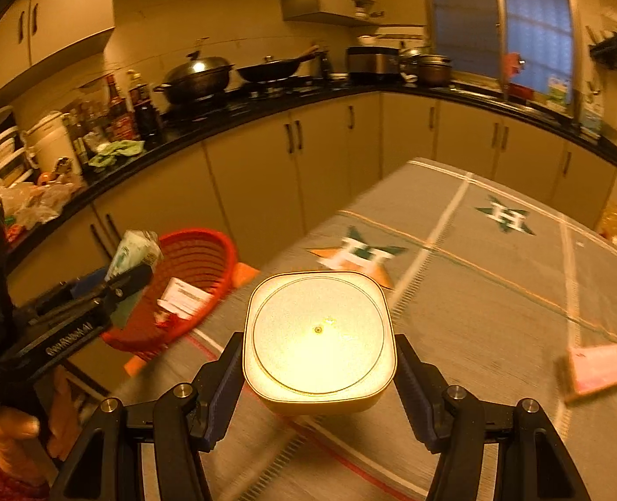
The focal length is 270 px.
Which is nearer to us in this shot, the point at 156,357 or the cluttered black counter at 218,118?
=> Between the point at 156,357 and the cluttered black counter at 218,118, the lens is nearest to the point at 156,357.
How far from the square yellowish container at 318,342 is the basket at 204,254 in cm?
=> The vector from the basket at 204,254 to the square yellowish container at 318,342 has a length of 32.1 cm.
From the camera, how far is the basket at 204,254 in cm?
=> Seen from the camera, the basket at 204,254 lies at a depth of 37.7 cm.
